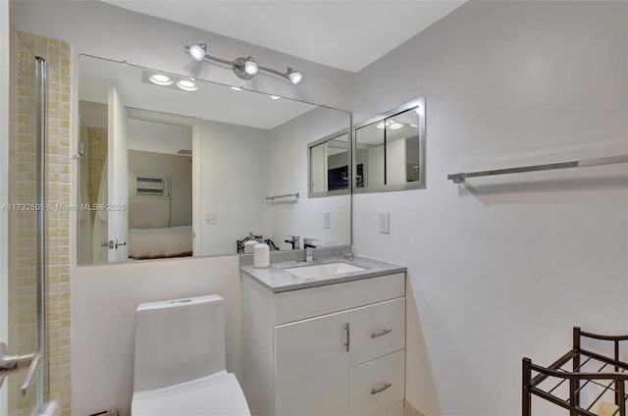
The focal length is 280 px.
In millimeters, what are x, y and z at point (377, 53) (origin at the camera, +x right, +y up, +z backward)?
(429, 1047, -1915)

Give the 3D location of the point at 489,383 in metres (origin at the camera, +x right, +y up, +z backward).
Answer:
(0.83, -0.83, -1.33)

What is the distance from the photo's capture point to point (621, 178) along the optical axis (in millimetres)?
962

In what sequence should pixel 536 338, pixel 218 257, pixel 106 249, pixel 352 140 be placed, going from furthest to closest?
pixel 352 140 → pixel 218 257 → pixel 106 249 → pixel 536 338

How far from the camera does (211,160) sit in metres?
1.73

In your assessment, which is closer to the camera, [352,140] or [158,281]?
[158,281]

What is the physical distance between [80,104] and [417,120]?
1.79 m

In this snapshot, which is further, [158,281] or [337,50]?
[337,50]

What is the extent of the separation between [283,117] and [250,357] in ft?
5.01

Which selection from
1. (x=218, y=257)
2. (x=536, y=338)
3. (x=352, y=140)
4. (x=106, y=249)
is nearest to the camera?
(x=536, y=338)

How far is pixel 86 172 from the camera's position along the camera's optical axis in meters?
1.40

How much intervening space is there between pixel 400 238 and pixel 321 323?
0.73 m

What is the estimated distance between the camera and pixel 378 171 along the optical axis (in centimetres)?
200

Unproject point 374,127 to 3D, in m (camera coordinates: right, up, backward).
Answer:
(0.43, 0.58, -2.02)

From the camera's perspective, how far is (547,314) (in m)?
1.14

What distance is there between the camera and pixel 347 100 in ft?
7.27

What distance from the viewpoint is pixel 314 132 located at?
211cm

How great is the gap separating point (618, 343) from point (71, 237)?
2.27 m

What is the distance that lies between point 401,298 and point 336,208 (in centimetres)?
80

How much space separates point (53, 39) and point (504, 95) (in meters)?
2.11

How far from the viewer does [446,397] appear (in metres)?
1.52

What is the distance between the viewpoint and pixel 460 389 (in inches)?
57.0
